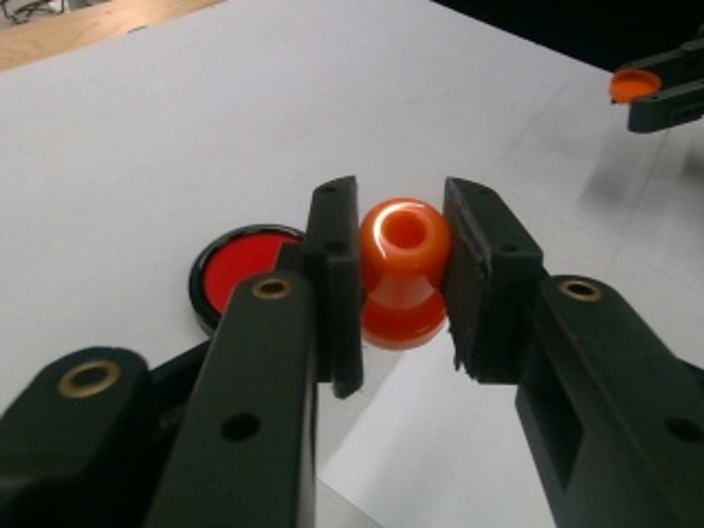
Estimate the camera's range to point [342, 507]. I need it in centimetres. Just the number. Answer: 17.1
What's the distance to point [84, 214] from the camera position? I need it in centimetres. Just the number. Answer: 24.8
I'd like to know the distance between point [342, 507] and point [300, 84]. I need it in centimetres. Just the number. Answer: 29.2
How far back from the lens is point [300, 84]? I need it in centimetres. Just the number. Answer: 35.9
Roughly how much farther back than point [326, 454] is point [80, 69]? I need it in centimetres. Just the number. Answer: 15.1
